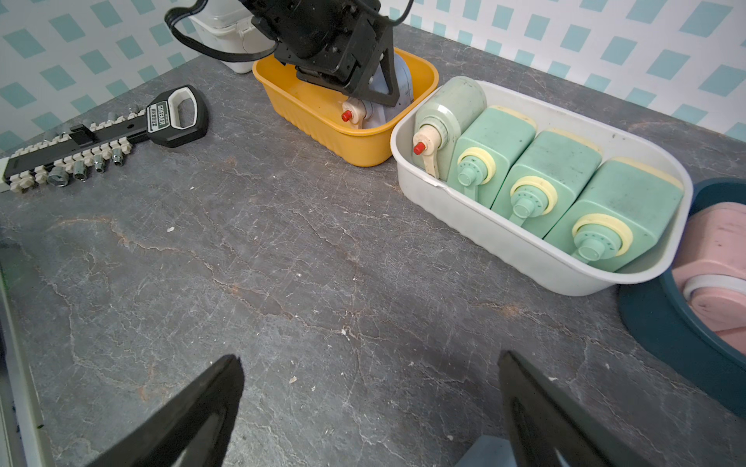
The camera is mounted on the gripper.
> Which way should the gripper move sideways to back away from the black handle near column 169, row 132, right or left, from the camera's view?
right
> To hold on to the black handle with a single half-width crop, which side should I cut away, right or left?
right
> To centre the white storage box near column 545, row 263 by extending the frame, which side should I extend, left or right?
right
